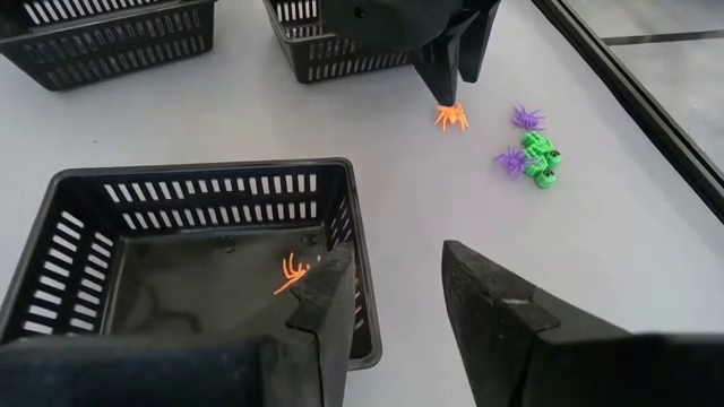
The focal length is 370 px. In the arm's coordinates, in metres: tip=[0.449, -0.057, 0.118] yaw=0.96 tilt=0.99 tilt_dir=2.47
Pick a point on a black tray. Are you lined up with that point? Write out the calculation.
Black tray: at (68, 237)
Spot straight below the gripper: (370, 328)
Offset right in the image: about -0.151 m
Offset up in the image: about 0.043 m
Image right, in the arm's axes = (cos(yaw), sin(yaw)) = (cos(0.96), sin(0.96)) = (0.574, 0.819)
Image up, in the arm's axes = (-sin(yaw), cos(yaw)) = (-0.819, 0.574)
Move = offset right * image right + offset up * image up = -0.151 * (0.574, 0.819) + 0.043 * (-0.819, 0.574) = (-0.122, -0.099) m
New position = tip + move = (0.449, -0.057) + (-0.122, -0.099) = (0.327, -0.156) m
Length of the move = sqrt((-0.122)^2 + (-0.099)^2) = 0.157 m
Lined up (within 0.02 m)? 0.157 >= 0.02, so no
